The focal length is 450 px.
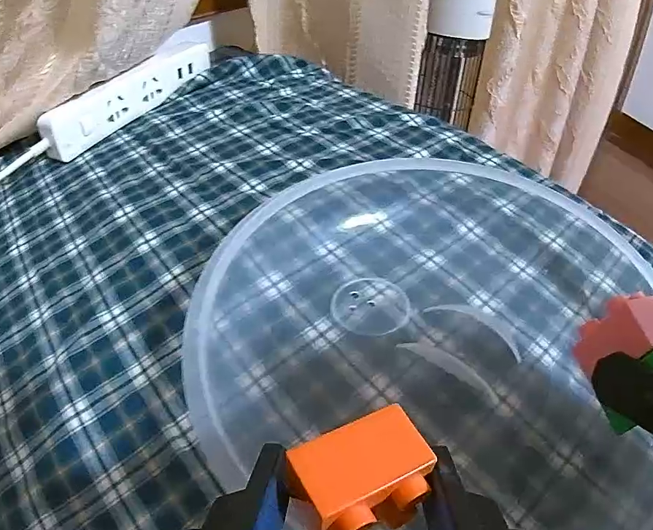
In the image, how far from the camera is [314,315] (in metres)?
0.210

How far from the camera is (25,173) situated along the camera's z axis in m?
0.328

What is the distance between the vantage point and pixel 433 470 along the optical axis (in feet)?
0.310

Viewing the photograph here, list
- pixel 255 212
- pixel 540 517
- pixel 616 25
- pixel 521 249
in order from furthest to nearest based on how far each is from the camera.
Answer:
pixel 616 25 > pixel 521 249 > pixel 255 212 > pixel 540 517

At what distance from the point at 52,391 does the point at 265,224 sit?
0.130m

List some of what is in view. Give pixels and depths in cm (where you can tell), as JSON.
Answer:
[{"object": "orange block", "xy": [362, 474], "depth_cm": 9.1}, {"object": "white power strip", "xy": [125, 101], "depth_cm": 36.2}, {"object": "worktop", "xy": [118, 225], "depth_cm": 26.3}, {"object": "large clear plastic bowl", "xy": [497, 225]}, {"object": "pink block", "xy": [629, 331], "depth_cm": 12.4}]

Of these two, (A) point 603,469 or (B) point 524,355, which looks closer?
(A) point 603,469

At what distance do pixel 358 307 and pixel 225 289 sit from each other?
64mm

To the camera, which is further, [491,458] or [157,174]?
[157,174]

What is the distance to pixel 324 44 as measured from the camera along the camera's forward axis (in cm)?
52.5

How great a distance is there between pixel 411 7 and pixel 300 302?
41.1 cm

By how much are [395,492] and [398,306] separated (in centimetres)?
12.7

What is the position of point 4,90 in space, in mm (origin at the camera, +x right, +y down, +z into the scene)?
(-311, -185, 332)

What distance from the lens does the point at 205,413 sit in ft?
0.454

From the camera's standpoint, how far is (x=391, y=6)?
1.496 ft

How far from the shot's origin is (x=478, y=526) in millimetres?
72

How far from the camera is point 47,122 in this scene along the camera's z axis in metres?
0.309

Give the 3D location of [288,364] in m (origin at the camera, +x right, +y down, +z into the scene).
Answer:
(-0.017, 0.043, 0.191)
